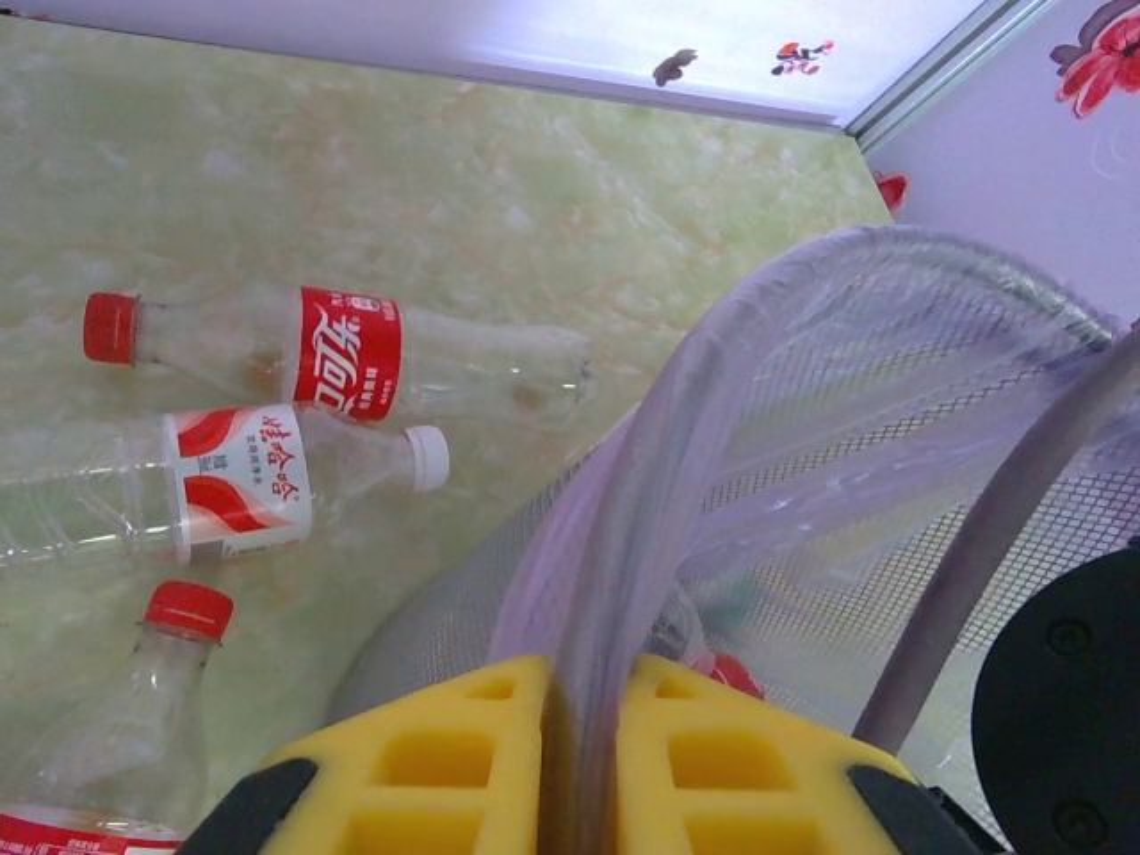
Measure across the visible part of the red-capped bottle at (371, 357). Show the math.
Actual size: about 26.7 cm
Edge pixels: (86, 316), (590, 390)
Apparent size = sqrt((590 - 86)^2 + (390 - 316)^2) = 509 px
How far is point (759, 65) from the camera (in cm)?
63.8
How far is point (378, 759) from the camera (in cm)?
6.8
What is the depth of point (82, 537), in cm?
27.9
